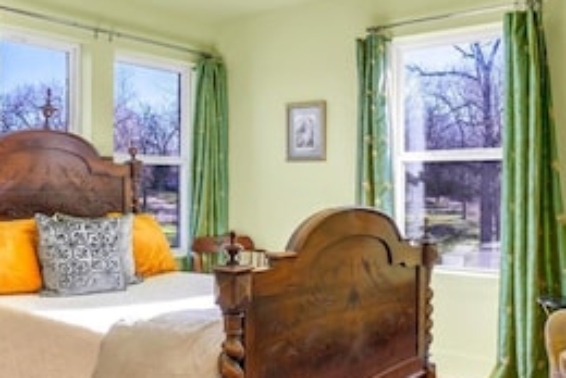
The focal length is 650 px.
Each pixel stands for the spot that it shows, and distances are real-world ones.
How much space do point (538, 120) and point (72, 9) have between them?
9.62 feet

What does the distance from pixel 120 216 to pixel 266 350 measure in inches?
81.3

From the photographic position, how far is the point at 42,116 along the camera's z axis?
13.2 ft

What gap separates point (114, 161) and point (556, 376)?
9.18 ft

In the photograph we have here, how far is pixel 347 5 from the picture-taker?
4.60 m

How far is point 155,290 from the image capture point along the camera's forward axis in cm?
339

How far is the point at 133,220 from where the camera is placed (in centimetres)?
386

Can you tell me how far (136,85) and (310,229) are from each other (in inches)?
111

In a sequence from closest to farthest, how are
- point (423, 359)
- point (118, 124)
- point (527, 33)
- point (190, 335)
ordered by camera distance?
point (190, 335), point (423, 359), point (527, 33), point (118, 124)

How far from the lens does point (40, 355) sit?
260 centimetres

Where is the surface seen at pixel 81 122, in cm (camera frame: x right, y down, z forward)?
(-136, -44, 424)

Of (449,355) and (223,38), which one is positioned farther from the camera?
(223,38)

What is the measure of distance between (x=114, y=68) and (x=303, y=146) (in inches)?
58.1

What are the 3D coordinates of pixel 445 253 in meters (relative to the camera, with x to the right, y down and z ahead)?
(1.03, 0.42, 4.34)

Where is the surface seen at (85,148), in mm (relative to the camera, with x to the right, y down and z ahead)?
(-1253, -254, 3997)

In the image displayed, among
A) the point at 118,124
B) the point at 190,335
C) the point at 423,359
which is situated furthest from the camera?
the point at 118,124

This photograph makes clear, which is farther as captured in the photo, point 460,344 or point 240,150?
point 240,150

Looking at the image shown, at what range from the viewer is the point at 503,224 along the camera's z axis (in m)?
3.88

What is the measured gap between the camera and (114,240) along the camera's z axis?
349cm

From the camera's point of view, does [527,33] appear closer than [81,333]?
No

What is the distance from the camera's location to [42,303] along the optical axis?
2.92 m

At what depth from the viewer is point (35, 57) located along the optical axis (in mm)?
4040

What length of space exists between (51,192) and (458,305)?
261cm
